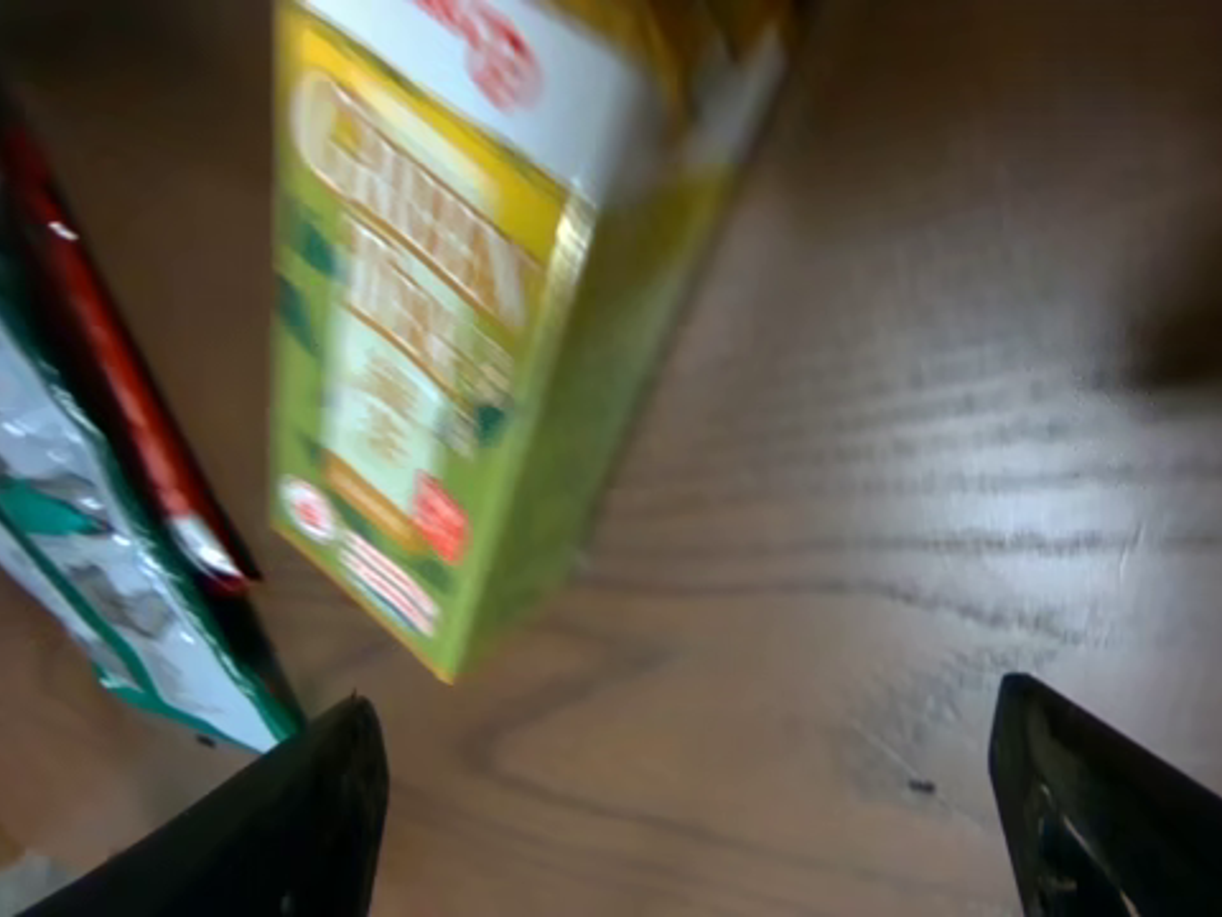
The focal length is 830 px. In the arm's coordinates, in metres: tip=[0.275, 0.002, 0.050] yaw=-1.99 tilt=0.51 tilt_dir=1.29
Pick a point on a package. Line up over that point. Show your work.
Package: at (515, 131)
Going straight down, the gripper lands at: (852, 501)
Offset right in the image ≈ -0.031 m
Offset up in the image ≈ 0.064 m
Image right, in the arm's axes = (cos(yaw), sin(yaw)) = (cos(-1.99), sin(-1.99)) = (-0.407, -0.913)
Image up, in the arm's axes = (-sin(yaw), cos(yaw)) = (0.913, -0.407)
Move = offset right × image right + offset up × image up = -0.031 × (-0.407, -0.913) + 0.064 × (0.913, -0.407) = (0.071, 0.002) m
Target = tip + move = (0.275, 0.002) + (0.071, 0.002) = (0.346, 0.004) m
Length of the move = √(0.071² + 0.002²) = 0.071 m
Lined up before the move (within 0.02 m)? 0.071 ≥ 0.02, so no
